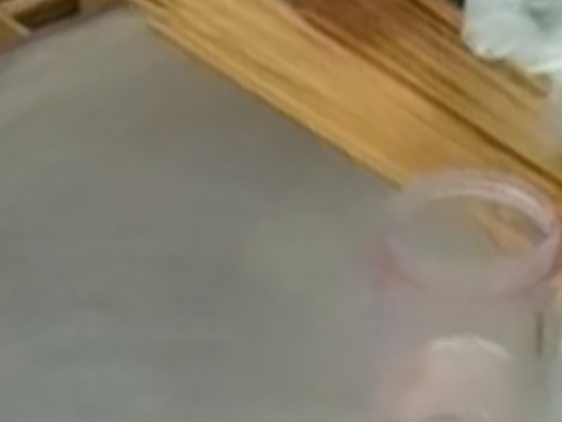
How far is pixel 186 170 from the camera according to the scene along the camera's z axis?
752mm

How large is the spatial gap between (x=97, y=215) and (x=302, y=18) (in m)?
0.26

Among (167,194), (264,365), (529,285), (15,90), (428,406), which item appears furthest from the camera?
(15,90)

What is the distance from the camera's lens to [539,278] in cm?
50.7

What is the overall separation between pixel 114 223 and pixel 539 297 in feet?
0.93

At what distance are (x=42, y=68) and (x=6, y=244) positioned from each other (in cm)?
21.9

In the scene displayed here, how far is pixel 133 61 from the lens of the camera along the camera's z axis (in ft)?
2.96

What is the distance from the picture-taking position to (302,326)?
2.130ft

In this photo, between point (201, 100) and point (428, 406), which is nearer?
point (428, 406)

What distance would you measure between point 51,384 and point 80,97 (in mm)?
276

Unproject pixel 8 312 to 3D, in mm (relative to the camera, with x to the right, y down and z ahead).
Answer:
(-130, 48, 691)

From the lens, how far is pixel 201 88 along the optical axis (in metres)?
0.81

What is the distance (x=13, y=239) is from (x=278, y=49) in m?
0.27

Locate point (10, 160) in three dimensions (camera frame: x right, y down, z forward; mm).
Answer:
(-155, -29, 832)

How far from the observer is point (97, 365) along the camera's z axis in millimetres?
658

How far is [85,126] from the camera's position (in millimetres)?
846

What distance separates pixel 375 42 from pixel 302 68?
0.241ft

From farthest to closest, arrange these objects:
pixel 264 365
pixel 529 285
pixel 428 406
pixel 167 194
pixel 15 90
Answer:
pixel 15 90 > pixel 167 194 > pixel 264 365 > pixel 428 406 > pixel 529 285

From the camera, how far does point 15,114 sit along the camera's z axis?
0.88 m

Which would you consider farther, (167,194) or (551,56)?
(167,194)

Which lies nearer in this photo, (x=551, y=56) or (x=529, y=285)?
(x=529, y=285)

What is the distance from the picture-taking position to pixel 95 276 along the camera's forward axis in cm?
70.2

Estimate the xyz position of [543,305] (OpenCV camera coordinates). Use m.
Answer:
(0.091, 0.033, 0.512)
